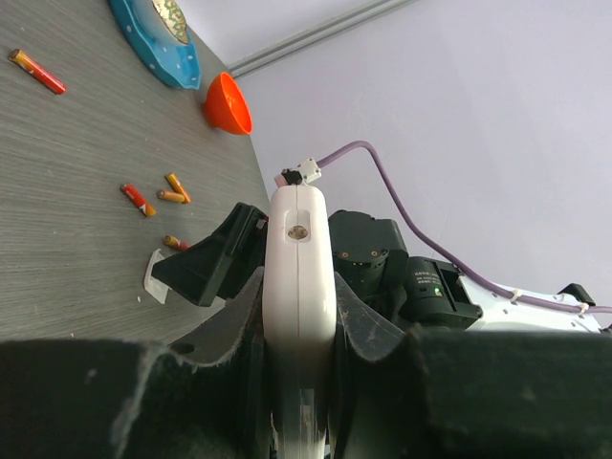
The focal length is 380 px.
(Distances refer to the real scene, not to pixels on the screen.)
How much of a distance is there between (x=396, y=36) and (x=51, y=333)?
35.74 inches

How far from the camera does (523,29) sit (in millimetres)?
817

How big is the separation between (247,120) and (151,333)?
0.476 meters

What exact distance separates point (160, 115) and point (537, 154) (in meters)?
0.741

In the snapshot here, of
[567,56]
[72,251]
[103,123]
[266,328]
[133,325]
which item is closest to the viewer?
[266,328]

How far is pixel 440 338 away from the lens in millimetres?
39

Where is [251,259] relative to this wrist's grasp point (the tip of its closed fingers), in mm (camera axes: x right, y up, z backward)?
(-47, -8, -198)

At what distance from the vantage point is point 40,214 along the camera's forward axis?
27.3 cm

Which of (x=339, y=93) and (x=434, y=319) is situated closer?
(x=434, y=319)

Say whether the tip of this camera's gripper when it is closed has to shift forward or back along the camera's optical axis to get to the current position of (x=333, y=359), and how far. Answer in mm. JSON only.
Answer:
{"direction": "back", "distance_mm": 65}

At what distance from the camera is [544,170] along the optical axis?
0.778m

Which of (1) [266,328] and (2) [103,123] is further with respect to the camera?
(2) [103,123]

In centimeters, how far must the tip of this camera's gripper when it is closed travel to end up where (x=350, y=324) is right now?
5.9

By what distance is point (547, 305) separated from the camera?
38.3 cm

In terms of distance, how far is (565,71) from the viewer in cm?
78.8

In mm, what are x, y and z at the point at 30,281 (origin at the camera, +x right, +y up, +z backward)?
(-186, -34, -250)

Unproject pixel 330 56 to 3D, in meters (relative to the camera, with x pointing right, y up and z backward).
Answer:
(0.057, 0.426, -0.911)

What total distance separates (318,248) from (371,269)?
7.80 inches

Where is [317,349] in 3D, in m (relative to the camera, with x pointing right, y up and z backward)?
(0.002, -0.025, -0.080)

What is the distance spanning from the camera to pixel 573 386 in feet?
0.104

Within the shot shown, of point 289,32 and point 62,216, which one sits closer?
point 62,216

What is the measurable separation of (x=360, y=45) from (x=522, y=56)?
361 millimetres

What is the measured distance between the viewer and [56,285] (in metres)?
0.267

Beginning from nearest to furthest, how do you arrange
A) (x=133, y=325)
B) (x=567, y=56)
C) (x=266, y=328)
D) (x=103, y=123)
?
(x=266, y=328) < (x=133, y=325) < (x=103, y=123) < (x=567, y=56)

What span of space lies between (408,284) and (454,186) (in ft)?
1.824

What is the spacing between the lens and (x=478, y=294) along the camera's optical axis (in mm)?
354

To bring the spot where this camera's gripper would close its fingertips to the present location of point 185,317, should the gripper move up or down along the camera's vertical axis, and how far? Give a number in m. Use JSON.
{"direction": "down", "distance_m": 0.075}
